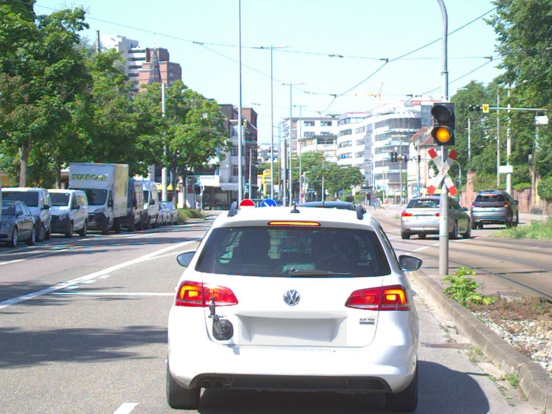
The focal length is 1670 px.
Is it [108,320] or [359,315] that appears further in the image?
[108,320]

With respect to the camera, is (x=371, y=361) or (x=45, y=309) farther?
(x=45, y=309)

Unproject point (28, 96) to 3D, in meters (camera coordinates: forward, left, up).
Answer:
(62.81, 9.22, 4.09)

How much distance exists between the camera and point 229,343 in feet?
35.0

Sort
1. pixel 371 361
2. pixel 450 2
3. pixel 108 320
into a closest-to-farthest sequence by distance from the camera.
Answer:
pixel 371 361 → pixel 108 320 → pixel 450 2

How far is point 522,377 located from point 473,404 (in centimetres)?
153

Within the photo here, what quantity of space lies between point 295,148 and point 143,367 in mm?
52983

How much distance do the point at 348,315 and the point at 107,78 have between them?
64.4m

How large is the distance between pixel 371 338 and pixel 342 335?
27cm

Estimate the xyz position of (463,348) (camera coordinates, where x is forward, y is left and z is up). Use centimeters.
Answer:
(1724, -194, -147)

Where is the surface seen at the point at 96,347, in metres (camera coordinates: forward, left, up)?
(16.58, 1.77, -1.38)

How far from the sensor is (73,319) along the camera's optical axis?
19.9 metres

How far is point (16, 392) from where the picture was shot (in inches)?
503

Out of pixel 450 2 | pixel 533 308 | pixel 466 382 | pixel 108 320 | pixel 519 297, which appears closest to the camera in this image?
pixel 466 382

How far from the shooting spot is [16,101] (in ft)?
209

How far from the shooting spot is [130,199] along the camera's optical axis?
75513mm

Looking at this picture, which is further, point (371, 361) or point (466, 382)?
point (466, 382)

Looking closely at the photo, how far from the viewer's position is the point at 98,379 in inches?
539

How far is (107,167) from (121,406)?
6352 centimetres

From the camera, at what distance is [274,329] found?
35.3 feet

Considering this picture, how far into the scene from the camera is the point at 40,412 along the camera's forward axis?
11645 mm

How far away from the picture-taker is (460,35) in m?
29.5

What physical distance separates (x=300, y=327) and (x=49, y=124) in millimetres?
61370
